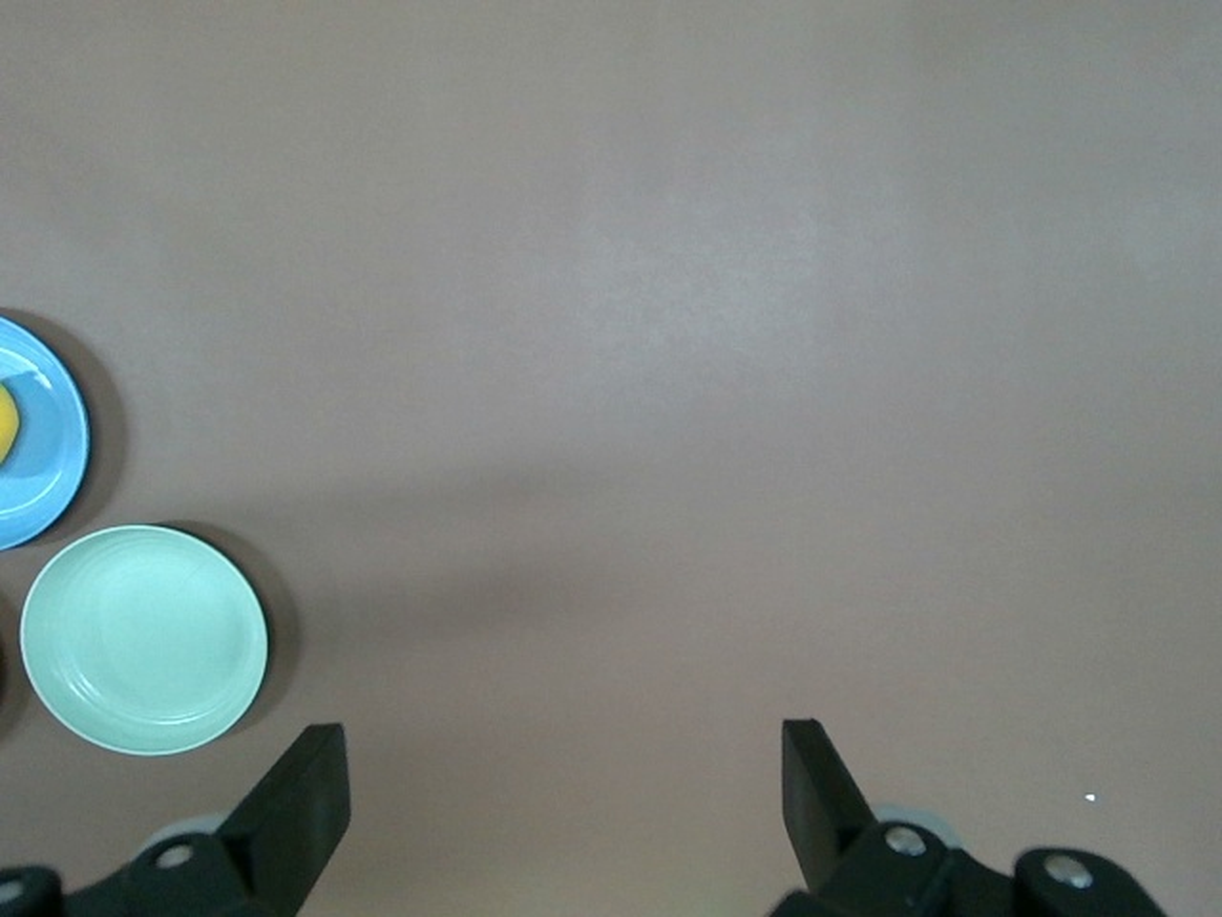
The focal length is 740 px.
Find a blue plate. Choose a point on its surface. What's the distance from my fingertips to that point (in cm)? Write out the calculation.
Where the fingertips would meet: at (567, 730), depth ≈ 16.4 cm
Blue plate: at (44, 467), depth ≈ 60.1 cm
Ahead = object depth − fingertip depth = 60.1 − 16.4 = 43.7 cm
Right of the fingertips ≈ -45.8 cm
Down from the fingertips ≈ -5.5 cm
Total distance = √(ahead² + right² + down²) = √(43.7² + (-45.8)² + (-5.5)²) = 63.5 cm
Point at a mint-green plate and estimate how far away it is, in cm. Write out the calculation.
Location: (142, 625)
Edges: (21, 639), (266, 639)
Size in the image = 266 − 21 = 245 px
True size ≈ 20.2 cm
Depth = focal length × true size / size in the image = 740 × 20.2 / 245 = 61.0 cm
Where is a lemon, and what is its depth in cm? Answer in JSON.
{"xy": [10, 421], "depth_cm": 57.3}
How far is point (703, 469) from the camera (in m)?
0.628
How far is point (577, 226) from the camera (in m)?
0.597
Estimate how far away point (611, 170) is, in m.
0.592
